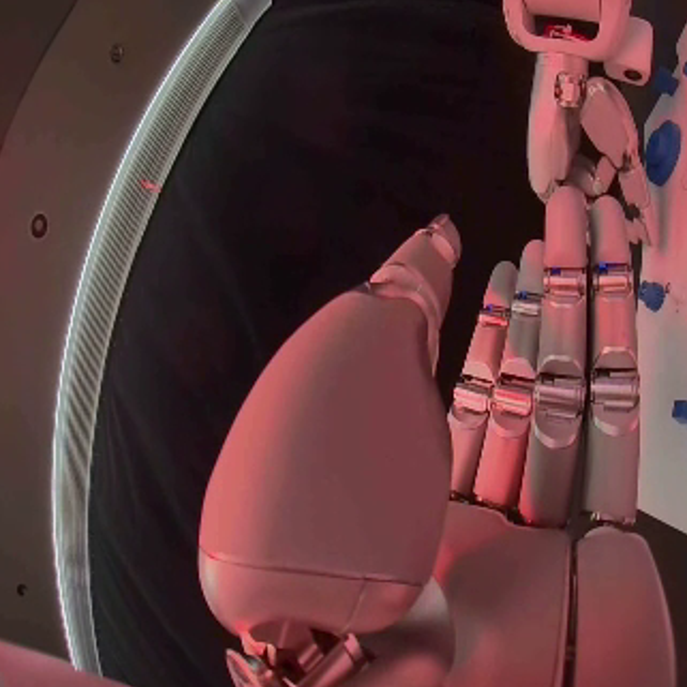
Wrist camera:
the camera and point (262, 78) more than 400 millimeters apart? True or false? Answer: True.
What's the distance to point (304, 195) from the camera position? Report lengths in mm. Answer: 766 millimeters.
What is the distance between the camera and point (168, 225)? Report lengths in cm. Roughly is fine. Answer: 105 centimeters.
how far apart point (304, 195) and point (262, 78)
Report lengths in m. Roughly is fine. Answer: 0.61 meters.
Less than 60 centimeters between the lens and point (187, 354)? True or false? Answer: False.
